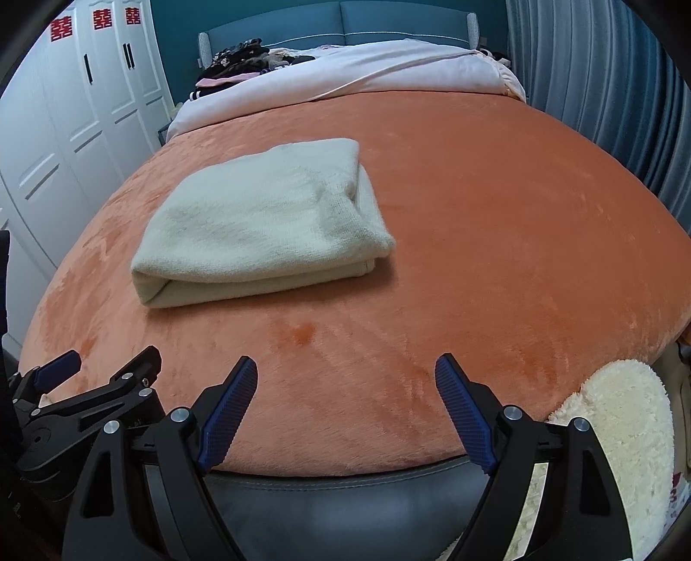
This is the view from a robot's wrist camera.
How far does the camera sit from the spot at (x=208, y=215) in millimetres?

Around 206mm.

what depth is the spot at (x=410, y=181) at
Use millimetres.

Roughly 335mm.

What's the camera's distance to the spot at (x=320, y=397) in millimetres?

I'd estimate 170mm.

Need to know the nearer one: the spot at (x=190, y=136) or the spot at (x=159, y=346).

The spot at (x=159, y=346) is in front.

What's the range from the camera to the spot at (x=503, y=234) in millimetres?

About 258mm.

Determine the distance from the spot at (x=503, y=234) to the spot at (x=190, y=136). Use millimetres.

I get 1046mm.

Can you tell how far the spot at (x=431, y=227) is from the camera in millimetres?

Close to 270mm.

